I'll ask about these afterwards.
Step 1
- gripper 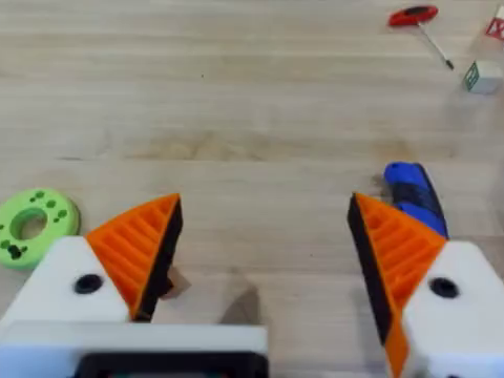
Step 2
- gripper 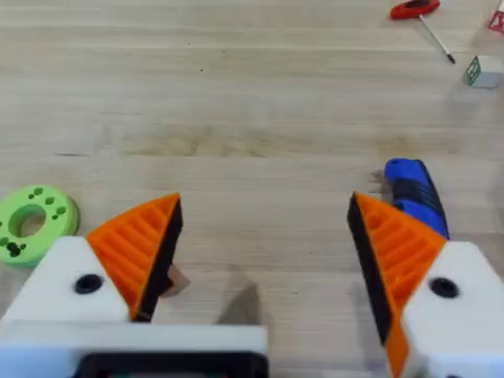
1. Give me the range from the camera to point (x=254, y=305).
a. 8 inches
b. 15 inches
b
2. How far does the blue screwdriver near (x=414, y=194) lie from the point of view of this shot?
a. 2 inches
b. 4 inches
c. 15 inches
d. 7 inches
c
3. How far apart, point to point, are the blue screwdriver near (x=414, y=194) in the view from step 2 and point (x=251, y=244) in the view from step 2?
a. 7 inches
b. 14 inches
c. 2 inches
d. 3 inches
a
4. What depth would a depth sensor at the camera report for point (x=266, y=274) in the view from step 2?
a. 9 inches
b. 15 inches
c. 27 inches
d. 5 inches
b
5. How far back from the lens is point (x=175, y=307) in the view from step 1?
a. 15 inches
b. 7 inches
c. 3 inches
a
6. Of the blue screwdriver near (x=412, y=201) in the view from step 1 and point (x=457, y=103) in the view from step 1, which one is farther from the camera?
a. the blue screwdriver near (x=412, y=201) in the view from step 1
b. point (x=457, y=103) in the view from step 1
b
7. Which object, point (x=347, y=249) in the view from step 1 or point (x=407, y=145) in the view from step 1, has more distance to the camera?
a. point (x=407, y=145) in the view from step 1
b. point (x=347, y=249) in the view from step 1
a
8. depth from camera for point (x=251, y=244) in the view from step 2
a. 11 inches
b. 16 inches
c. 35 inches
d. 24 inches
b
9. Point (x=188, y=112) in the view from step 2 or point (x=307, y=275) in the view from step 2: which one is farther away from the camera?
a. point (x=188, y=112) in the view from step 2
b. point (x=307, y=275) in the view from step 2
a
